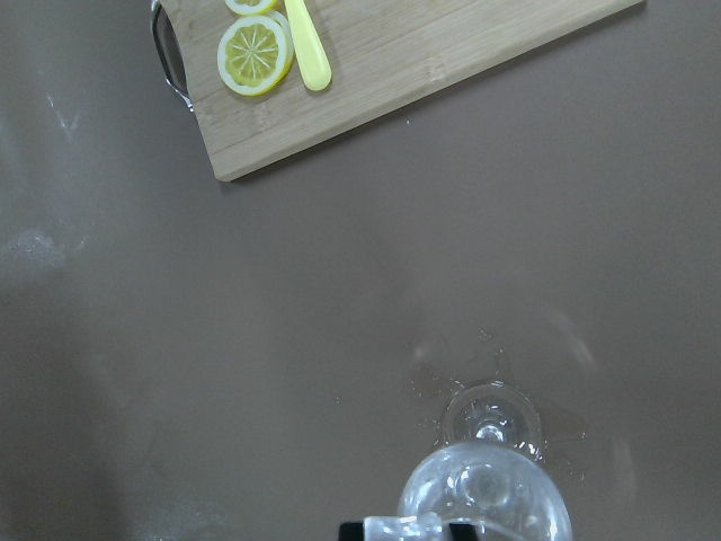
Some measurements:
Pixel [205, 27] sits 16.2 inches from the camera.
Compared with pixel [251, 504], pixel [3, 345] is farther from the lens by 2.7 inches.
From the lens, pixel [635, 192] is about 13.6 inches away.
The 3D distance between pixel [251, 504] and pixel [3, 345] comes to 11.2 inches.
Seen from the camera, pixel [573, 416] lies at a depth of 14.1 inches.
